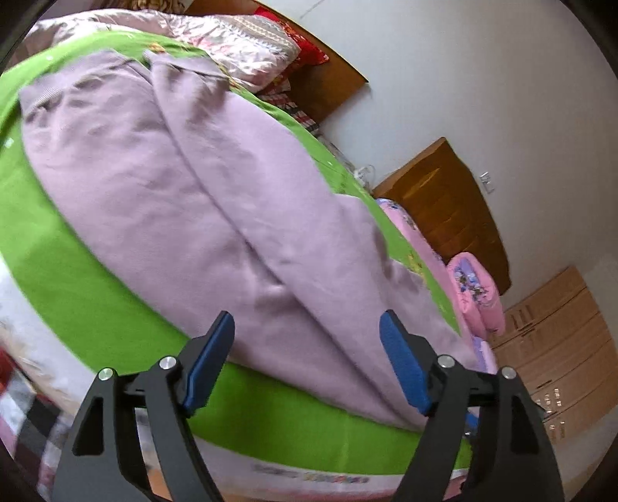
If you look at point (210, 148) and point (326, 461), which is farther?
point (210, 148)

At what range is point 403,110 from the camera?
4.112ft

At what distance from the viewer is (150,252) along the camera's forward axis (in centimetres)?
11.1

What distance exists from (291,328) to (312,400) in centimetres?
5.4

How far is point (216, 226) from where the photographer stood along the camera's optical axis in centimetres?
15.8

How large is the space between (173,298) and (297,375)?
0.090 meters

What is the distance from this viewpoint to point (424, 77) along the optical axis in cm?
107.6

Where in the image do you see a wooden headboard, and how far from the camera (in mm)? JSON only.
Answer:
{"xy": [452, 216], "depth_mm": 1491}

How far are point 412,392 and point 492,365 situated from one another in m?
1.838

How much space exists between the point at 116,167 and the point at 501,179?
213.9 centimetres

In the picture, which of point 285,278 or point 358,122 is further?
point 358,122

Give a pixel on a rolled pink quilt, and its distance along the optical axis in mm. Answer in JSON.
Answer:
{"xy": [477, 293], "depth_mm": 1291}

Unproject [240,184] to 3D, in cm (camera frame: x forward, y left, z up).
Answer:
(18.7, 5.6, 5.9)

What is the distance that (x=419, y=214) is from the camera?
1512 millimetres

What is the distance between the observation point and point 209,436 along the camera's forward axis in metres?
0.085

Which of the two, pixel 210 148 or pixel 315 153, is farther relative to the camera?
pixel 315 153

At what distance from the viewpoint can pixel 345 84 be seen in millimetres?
1189

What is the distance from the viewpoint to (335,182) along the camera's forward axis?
40.7 cm

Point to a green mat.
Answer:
(89, 301)

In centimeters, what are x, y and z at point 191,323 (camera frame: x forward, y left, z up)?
(11.3, 6.2, -3.6)
